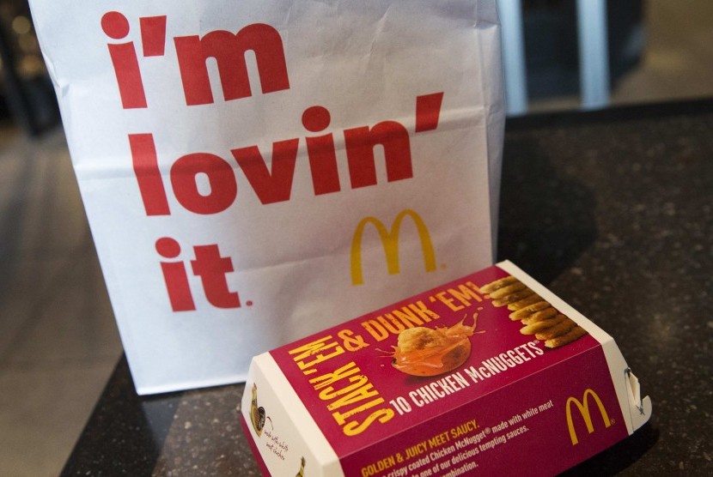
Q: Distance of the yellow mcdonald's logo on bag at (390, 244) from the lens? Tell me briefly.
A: Roughly 726 millimeters from the viewpoint.
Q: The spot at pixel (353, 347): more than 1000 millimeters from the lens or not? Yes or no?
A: no
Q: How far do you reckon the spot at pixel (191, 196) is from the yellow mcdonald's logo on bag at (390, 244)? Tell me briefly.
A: Close to 134 millimeters.
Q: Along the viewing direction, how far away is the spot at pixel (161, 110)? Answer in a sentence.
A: The camera is 671 millimeters from the spot at pixel (161, 110).
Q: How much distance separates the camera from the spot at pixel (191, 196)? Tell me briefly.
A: Approximately 692 millimeters.
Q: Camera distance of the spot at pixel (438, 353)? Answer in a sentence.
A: It's roughly 620 millimeters from the lens.
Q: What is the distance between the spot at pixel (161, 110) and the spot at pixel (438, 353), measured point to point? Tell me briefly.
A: About 224 millimeters.
